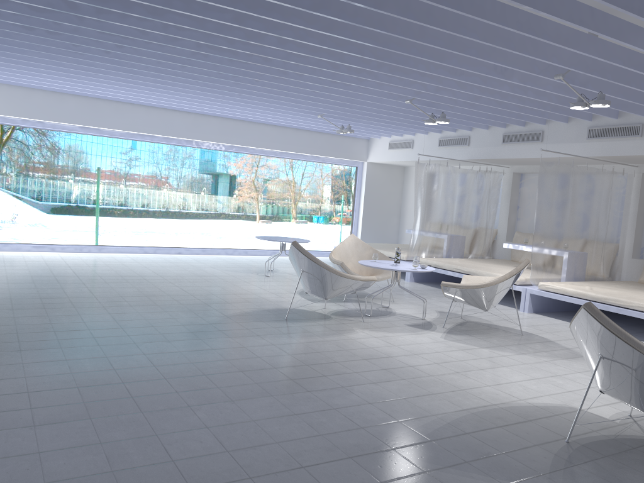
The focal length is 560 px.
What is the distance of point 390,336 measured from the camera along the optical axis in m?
5.02

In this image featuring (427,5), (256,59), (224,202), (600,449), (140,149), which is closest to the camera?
(600,449)

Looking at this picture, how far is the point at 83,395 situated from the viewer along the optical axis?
3.06 metres

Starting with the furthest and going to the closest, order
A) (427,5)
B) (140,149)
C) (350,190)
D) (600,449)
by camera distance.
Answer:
(350,190) → (140,149) → (427,5) → (600,449)

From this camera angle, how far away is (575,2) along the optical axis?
3.65 meters

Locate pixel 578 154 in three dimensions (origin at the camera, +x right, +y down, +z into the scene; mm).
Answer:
(3382, -1149, 7359)

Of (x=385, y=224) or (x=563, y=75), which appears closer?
(x=563, y=75)

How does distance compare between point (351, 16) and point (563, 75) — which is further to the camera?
point (563, 75)

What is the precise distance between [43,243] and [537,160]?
855 centimetres

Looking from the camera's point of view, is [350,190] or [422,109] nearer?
[422,109]

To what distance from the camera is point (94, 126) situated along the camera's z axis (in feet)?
28.7

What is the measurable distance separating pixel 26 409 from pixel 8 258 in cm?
574

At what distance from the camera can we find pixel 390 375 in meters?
3.87

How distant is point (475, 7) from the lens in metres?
3.67

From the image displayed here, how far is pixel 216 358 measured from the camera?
3.92 meters

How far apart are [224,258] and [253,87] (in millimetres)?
3655

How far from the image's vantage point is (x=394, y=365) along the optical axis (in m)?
4.11

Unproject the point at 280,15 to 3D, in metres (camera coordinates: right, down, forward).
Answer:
(-0.30, -1.66, 4.10)

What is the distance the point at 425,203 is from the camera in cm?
873

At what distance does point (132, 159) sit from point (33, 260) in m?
3.59

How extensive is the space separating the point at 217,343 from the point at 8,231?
7.32 meters

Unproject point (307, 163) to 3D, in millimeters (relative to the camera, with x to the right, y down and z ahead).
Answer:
(-324, -1778, 12764)

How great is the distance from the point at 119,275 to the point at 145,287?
0.91m
